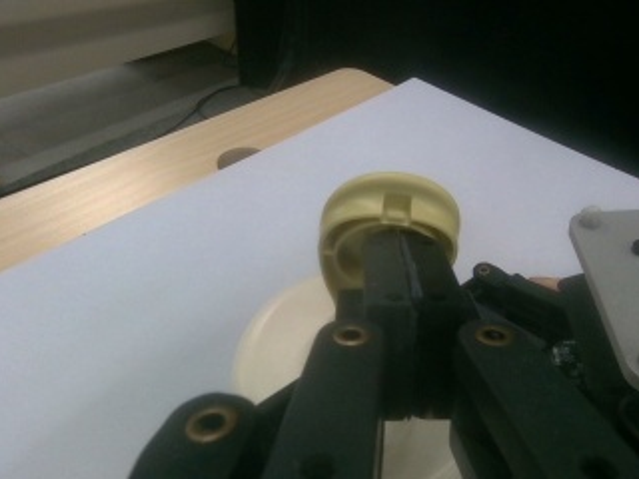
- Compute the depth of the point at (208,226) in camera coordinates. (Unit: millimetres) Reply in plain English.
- Maybe 325 mm.
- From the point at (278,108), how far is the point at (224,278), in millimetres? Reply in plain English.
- Estimated: 263 mm.
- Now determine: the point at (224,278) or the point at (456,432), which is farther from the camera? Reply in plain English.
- The point at (224,278) is the farther one.
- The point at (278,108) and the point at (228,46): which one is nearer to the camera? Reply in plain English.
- The point at (278,108) is the nearer one.
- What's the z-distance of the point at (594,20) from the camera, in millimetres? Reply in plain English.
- 497 mm from the camera.
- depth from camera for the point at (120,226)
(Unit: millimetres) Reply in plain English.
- About 320 mm.
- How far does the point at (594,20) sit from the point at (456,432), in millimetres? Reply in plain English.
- 603 mm
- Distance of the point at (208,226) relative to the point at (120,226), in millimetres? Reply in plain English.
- 61 mm
